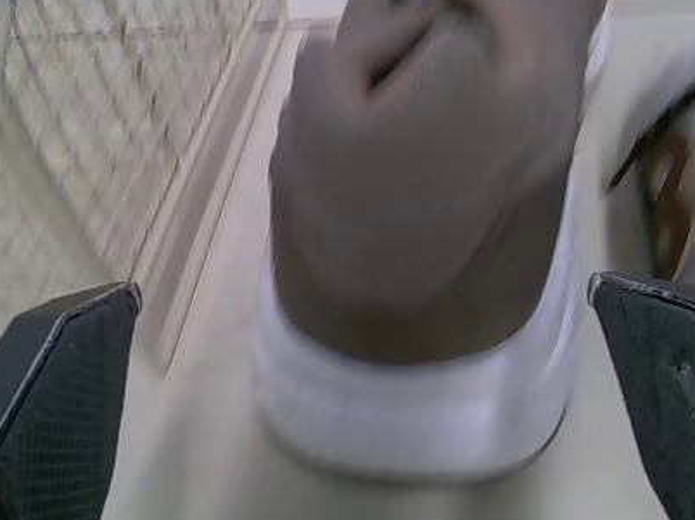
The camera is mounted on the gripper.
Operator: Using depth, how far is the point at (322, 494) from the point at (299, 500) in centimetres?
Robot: 0.5 cm
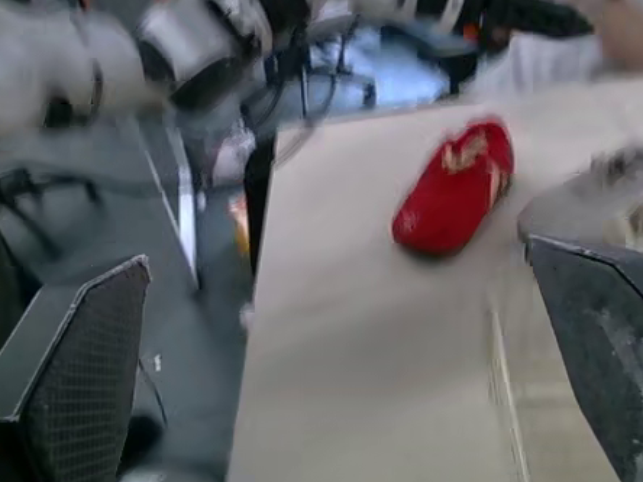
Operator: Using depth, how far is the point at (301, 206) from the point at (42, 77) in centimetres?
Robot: 30.2 cm
